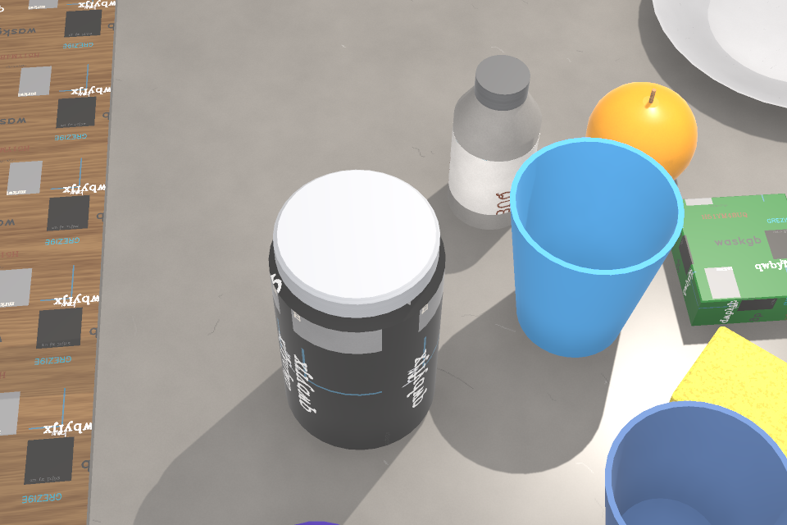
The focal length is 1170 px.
The box at (734, 259) appears at a camera distance of 67.3 centimeters.
distance from the cup at (591, 228) to the surface at (2, 466) is roughly 84.8 centimeters
The distance between the lens and the cup at (591, 228) is 66.8 centimeters.
The jar at (357, 306) lies at roughly 51.4 centimeters from the camera.
